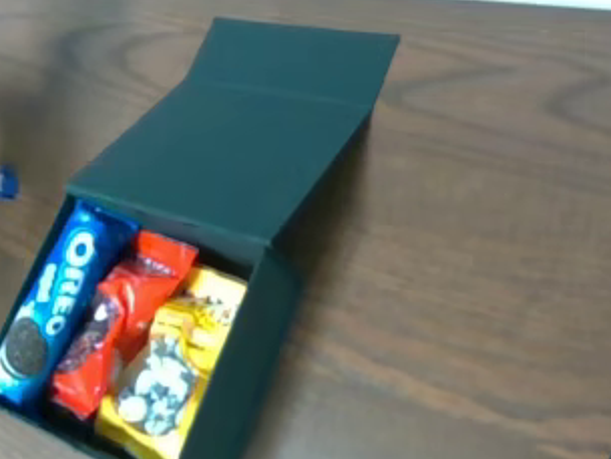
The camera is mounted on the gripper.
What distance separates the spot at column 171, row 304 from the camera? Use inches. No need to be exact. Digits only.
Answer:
20
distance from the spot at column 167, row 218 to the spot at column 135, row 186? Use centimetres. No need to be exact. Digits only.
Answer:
5
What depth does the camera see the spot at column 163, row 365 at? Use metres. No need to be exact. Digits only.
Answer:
0.48
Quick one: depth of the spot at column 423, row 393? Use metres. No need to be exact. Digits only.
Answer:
0.46
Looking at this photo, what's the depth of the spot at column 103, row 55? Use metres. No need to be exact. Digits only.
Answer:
0.71
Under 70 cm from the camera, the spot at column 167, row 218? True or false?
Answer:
true
